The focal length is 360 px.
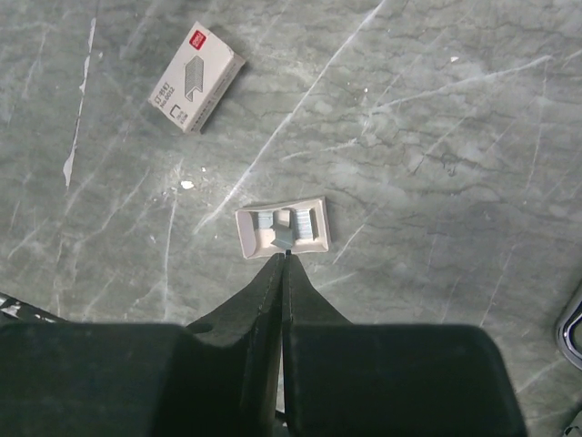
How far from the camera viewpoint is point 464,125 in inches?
7.68

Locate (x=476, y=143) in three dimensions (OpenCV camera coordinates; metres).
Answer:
(0.098, -0.040, 0.196)

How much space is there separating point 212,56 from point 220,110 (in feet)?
0.107

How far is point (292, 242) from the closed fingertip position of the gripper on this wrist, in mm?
76

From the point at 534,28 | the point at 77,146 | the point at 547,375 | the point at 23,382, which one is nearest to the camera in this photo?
the point at 23,382

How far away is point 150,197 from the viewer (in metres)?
0.236

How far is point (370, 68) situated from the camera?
19.8 centimetres

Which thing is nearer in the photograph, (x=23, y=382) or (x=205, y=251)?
(x=23, y=382)

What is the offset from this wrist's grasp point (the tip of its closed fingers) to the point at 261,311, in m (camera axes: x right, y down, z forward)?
(-0.003, 0.004, -0.064)

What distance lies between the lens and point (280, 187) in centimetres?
22.0

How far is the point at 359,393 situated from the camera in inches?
1.18

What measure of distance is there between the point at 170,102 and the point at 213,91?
26 millimetres

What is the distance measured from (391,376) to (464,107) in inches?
7.73

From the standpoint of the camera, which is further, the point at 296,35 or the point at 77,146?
the point at 77,146

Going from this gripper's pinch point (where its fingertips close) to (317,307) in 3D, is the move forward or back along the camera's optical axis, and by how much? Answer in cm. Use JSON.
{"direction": "back", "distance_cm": 6.1}

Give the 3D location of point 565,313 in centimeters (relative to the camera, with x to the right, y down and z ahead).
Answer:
(15.3, 5.5, 20.3)

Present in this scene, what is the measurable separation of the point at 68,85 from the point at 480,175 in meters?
0.261

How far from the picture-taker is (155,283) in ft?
0.818

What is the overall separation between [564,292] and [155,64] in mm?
278

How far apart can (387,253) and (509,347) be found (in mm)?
94

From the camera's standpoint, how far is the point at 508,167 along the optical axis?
0.642ft

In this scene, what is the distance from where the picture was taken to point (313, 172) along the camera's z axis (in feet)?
0.704

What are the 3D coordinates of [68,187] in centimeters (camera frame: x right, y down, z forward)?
(-15.9, -2.1, 24.6)

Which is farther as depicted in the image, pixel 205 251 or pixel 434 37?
pixel 205 251

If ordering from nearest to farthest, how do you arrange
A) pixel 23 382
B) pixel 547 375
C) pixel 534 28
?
pixel 23 382, pixel 534 28, pixel 547 375

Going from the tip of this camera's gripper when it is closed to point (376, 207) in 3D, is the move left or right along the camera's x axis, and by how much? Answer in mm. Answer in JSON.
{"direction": "right", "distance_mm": 52}

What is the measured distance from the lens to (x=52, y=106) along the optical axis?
0.235 metres
